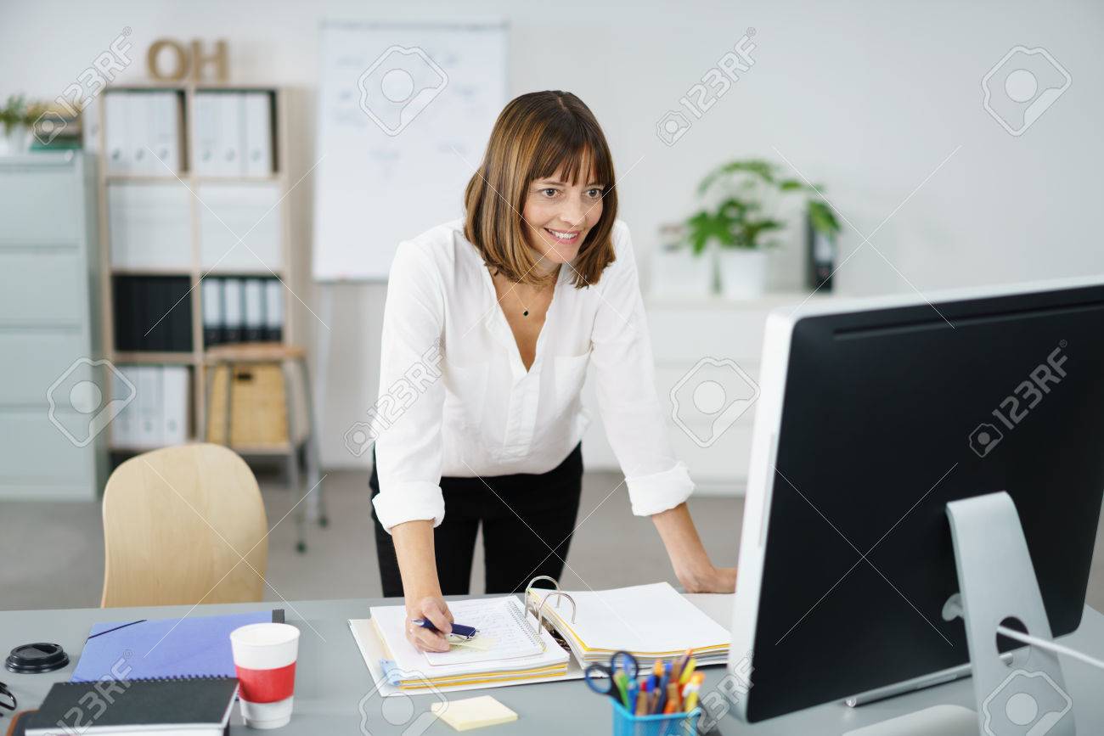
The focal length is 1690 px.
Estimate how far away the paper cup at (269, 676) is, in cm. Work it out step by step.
Opposite edges: (264, 622), (264, 730)
True size ≈ 13.7 cm
Size in the image = 730 − 622 = 108 px
Distance = focal length × true size ÷ size in the image = 1690 × 13.7 ÷ 108 = 214.4 cm
